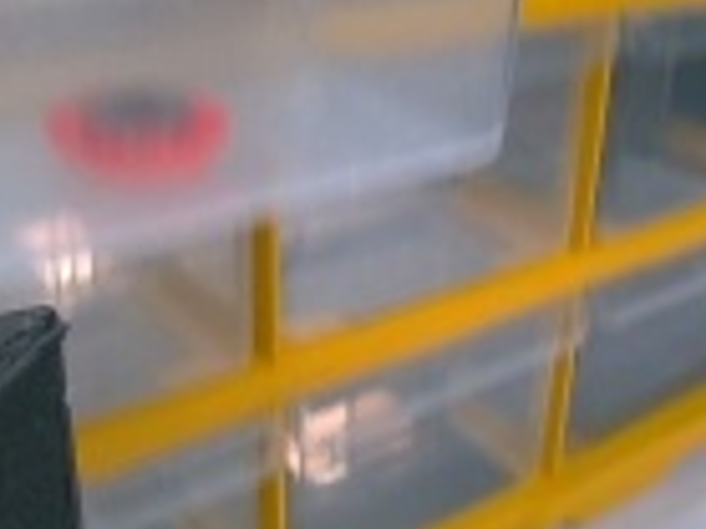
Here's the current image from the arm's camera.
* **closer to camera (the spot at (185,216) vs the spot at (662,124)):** The spot at (185,216).
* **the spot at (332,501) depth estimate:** 35.0cm.
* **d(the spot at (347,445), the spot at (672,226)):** 14.6cm.
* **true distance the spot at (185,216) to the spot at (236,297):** 12.9cm.
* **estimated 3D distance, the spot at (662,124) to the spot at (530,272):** 7.2cm.
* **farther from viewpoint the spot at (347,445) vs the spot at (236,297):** The spot at (347,445).
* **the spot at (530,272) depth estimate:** 35.7cm.
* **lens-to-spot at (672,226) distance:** 39.5cm.
